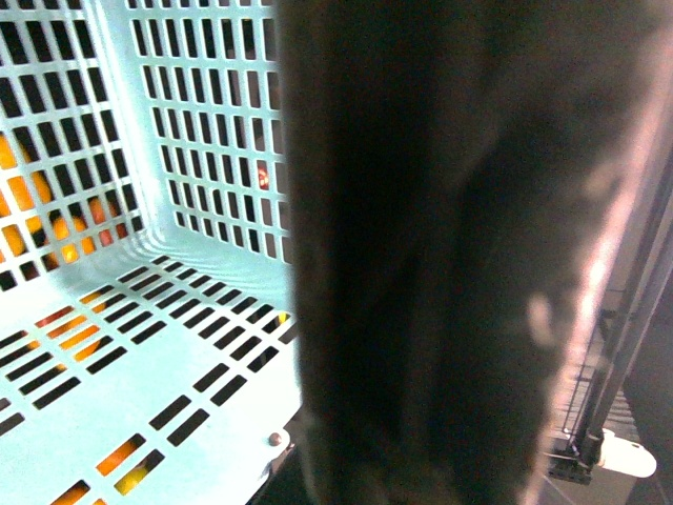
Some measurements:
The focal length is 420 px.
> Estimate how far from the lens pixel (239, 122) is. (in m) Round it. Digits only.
0.27
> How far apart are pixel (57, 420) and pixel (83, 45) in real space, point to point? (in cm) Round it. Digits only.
23
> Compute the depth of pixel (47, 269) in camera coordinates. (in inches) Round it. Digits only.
11
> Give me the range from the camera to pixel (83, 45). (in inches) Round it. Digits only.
11
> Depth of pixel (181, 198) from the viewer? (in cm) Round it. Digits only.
32
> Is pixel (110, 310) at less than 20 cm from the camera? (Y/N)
N
